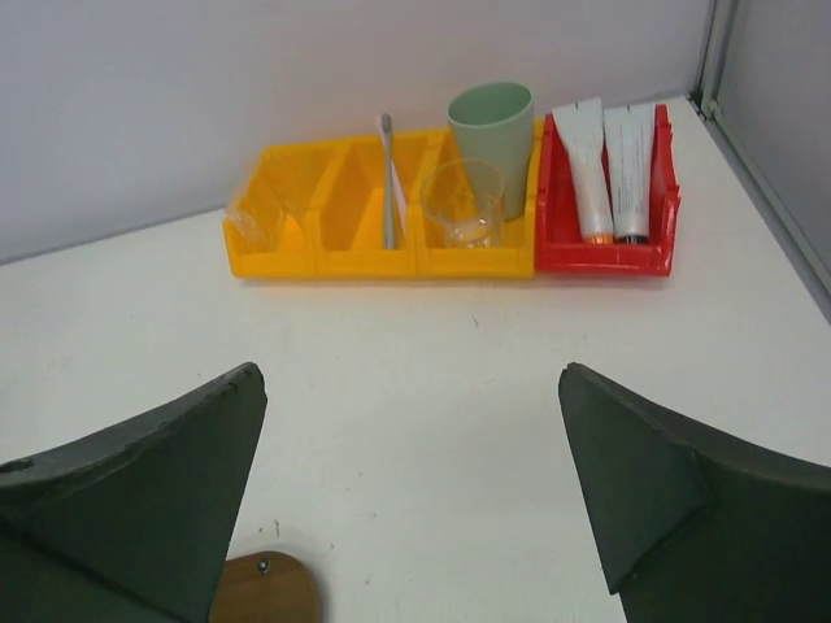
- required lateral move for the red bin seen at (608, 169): right
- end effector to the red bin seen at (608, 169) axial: 357 mm
